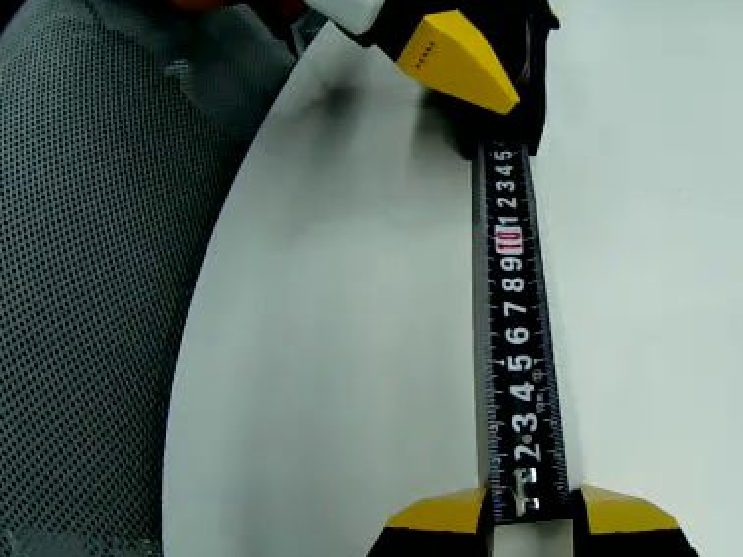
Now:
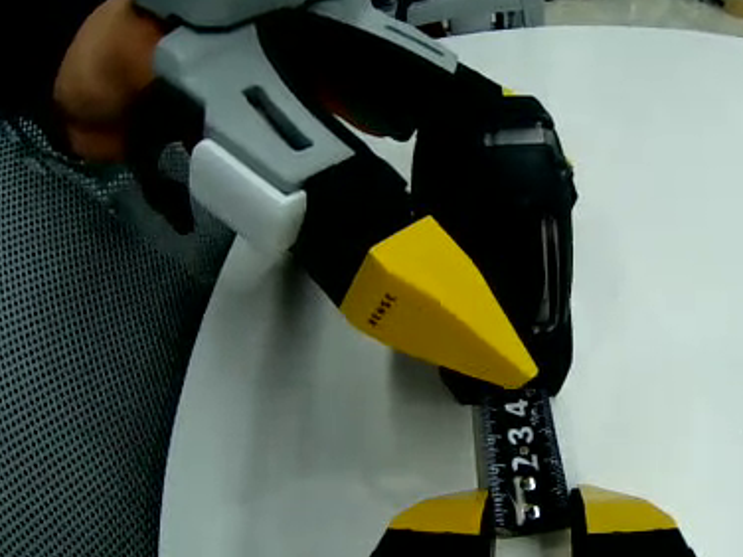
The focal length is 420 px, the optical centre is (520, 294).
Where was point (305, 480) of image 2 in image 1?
[343, 220]
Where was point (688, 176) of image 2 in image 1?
[662, 49]
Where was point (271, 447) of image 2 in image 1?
[317, 204]
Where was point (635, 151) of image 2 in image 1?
[620, 29]
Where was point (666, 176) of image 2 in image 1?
[643, 47]
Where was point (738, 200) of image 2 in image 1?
[701, 68]
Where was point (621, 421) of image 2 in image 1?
[587, 180]
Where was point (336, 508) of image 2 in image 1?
[366, 235]
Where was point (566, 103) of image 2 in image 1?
out of view
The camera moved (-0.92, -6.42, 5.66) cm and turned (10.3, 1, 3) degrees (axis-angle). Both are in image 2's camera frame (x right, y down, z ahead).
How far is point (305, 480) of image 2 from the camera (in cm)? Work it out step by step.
Same point in image 1: (343, 220)
Lens distortion: too large to triangulate
Depth by eye ≈ 12.6 cm
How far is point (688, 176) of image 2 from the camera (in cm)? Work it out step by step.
Same point in image 1: (662, 49)
Lens distortion: too large to triangulate
Depth by eye ≈ 22.4 cm
